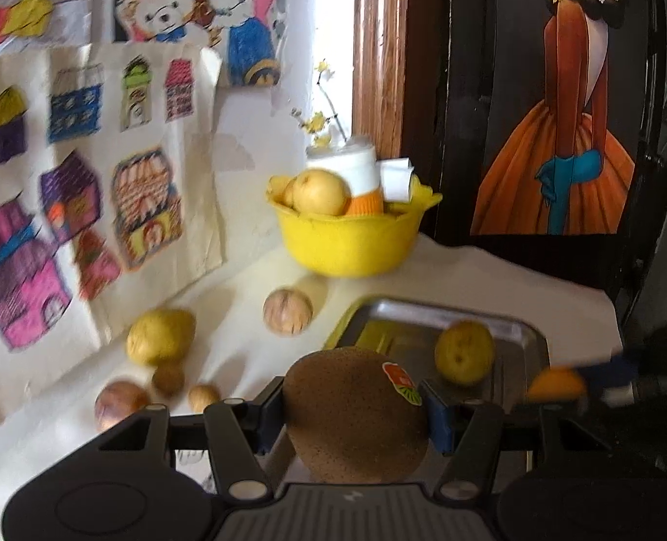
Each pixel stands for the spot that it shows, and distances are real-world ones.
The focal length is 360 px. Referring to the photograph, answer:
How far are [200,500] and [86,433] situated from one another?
0.881 feet

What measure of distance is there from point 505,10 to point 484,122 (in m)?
0.271

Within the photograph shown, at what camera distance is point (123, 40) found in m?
0.227

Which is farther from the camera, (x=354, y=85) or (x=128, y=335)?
(x=354, y=85)

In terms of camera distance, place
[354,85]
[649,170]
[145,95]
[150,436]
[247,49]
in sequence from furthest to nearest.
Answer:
[649,170] → [354,85] → [247,49] → [145,95] → [150,436]

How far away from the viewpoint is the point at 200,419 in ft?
0.314

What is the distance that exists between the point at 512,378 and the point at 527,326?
67 millimetres

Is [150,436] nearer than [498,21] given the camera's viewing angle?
Yes

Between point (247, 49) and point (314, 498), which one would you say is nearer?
point (314, 498)

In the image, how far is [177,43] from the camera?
0.891 feet

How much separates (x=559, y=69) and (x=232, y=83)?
0.731m

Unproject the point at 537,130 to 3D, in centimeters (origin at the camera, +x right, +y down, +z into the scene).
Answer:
(46.2, -33.4, 69.1)

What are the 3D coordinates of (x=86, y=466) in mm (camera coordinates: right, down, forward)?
(-56, 41, 57)

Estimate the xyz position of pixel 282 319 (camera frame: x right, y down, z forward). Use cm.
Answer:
(-4.9, 4.6, 33.8)

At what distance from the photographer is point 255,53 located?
1.246 ft

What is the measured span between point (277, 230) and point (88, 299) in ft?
0.999

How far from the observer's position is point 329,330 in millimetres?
359

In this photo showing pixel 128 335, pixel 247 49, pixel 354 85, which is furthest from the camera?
pixel 354 85

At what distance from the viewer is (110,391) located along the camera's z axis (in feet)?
0.708

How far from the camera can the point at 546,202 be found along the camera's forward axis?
0.785m

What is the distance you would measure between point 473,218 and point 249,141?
55.3 cm

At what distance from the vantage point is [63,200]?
221 mm

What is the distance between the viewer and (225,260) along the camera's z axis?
43.8 centimetres
